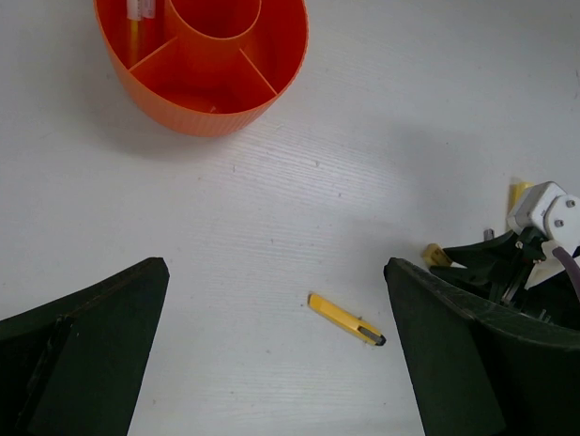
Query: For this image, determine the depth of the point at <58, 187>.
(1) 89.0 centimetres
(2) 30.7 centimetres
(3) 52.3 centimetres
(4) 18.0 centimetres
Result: (2)
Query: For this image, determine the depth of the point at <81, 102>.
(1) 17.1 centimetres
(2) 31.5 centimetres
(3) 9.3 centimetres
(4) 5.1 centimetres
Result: (2)
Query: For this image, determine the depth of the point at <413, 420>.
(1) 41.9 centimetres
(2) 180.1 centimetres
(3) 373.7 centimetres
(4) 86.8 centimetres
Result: (1)
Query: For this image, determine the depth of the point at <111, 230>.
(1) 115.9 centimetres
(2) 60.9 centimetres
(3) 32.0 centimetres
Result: (3)
